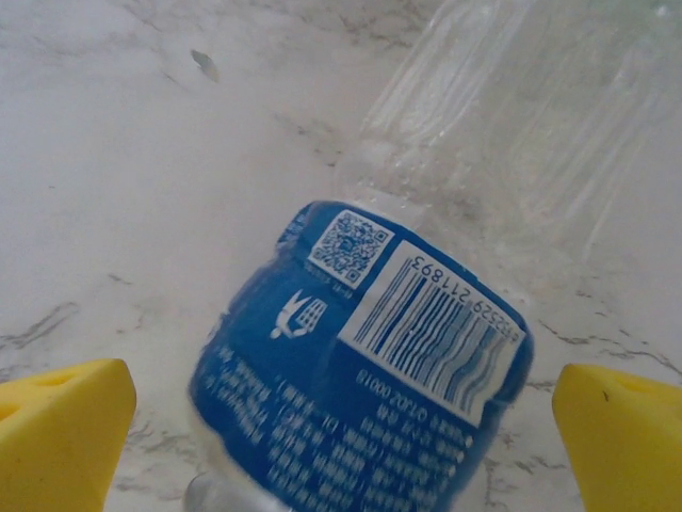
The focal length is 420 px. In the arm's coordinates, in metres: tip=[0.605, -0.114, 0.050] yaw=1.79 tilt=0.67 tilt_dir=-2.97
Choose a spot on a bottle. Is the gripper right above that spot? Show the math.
Bottle: pixel (360, 370)
Spot straight below the gripper: (343, 384)
Error right in the picture: about 0.002 m
Error up in the picture: about 0.007 m
Picture right, in the arm's axes = (cos(yaw), sin(yaw)) = (cos(1.79), sin(1.79)) = (-0.217, 0.976)
Picture up, in the arm's axes = (-sin(yaw), cos(yaw)) = (-0.976, -0.217)
Move = error right * picture right + error up * picture up = 0.002 * (-0.217, 0.976) + 0.007 * (-0.976, -0.217) = (-0.007, 0.000) m
Target = tip + move = (0.605, -0.114) + (-0.007, 0.000) = (0.598, -0.114) m
Length of the move = sqrt((-0.007)^2 + 0.000^2) = 0.007 m
Lined up (within 0.02 m)? 0.007 < 0.02, so yes
